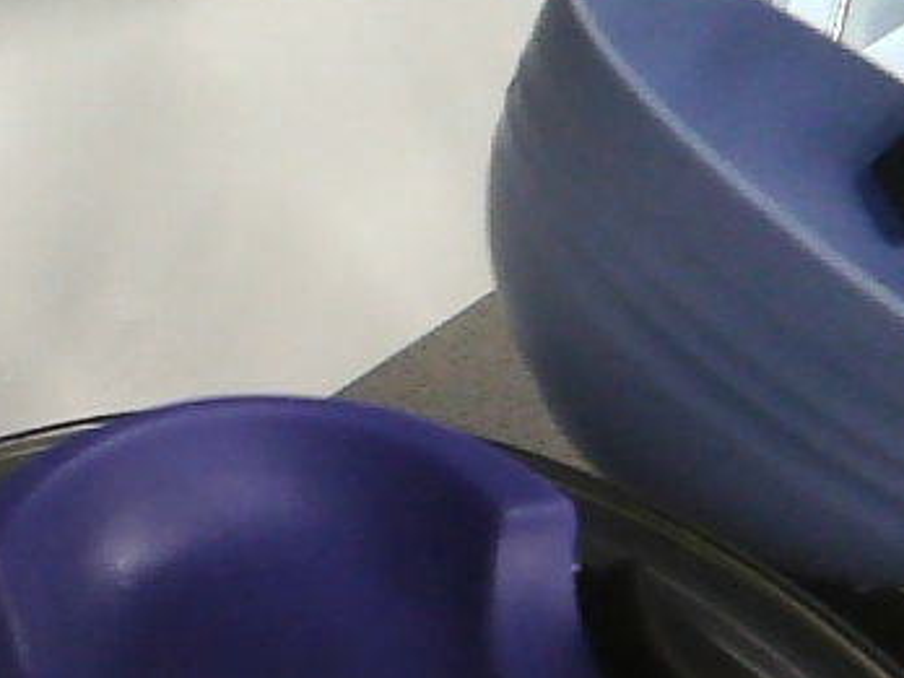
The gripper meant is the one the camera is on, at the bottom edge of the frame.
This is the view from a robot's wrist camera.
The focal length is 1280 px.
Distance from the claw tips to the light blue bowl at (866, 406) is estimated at 12.0 cm.
